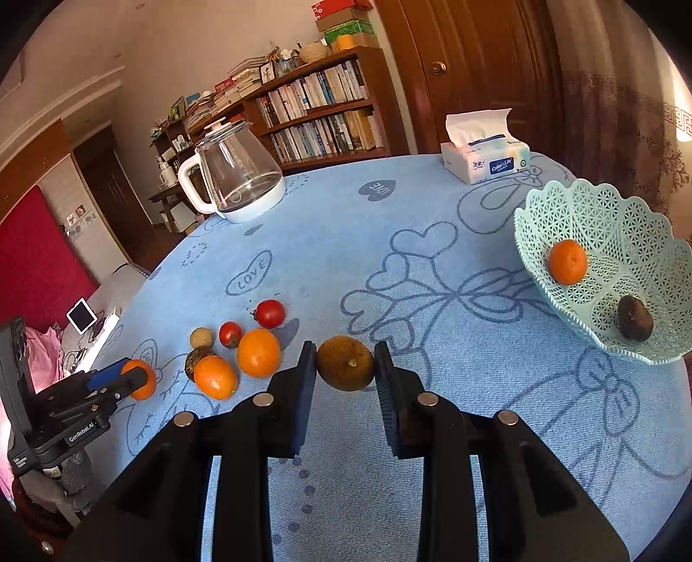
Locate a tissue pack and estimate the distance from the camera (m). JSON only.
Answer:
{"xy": [484, 160], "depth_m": 0.319}

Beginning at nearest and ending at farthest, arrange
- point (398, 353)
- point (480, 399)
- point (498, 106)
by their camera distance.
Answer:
point (480, 399), point (398, 353), point (498, 106)

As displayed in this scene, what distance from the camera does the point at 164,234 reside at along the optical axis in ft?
10.85

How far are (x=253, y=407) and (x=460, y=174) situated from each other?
0.41 meters

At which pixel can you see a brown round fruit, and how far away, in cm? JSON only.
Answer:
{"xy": [345, 363], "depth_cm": 10.9}

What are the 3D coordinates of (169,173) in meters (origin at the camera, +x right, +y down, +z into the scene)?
(-1.650, -1.041, 1.971)

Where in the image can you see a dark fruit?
(635,324)

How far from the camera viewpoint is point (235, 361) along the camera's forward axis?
0.24 meters

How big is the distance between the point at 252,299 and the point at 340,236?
0.446ft

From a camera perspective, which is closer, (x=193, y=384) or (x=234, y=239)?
(x=193, y=384)

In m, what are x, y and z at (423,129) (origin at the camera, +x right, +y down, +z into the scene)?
(0.411, -0.791, 1.161)

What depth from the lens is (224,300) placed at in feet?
1.04

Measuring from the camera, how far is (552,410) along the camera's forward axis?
120 millimetres

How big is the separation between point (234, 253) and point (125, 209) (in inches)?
207.21

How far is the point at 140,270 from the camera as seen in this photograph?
1.66 meters

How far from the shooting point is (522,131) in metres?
0.88

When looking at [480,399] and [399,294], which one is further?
[399,294]

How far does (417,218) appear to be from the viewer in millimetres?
317

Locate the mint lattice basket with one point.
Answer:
(614, 225)

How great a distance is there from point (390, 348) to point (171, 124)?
2920mm

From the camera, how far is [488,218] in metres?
0.27
